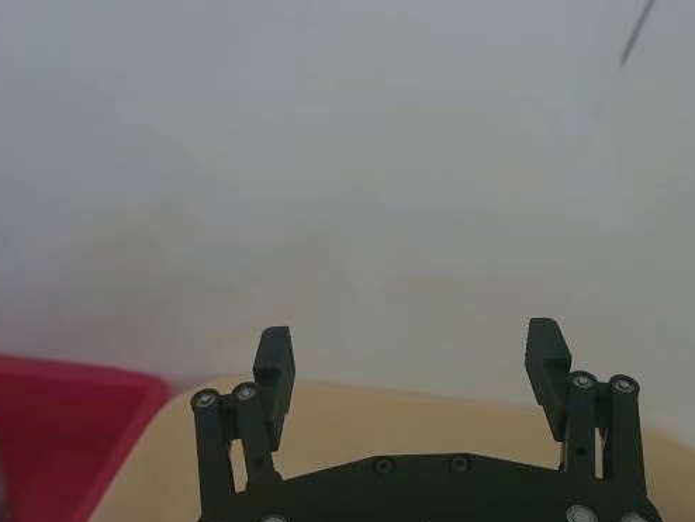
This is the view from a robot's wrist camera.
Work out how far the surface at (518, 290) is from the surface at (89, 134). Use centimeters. 26.0 centimeters.
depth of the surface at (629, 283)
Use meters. 0.304 meters.
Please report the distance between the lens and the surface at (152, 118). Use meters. 0.302 meters.
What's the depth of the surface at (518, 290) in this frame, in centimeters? 32.5 centimeters.
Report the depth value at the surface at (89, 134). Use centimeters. 31.3 centimeters.
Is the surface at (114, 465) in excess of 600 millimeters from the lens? Nope.
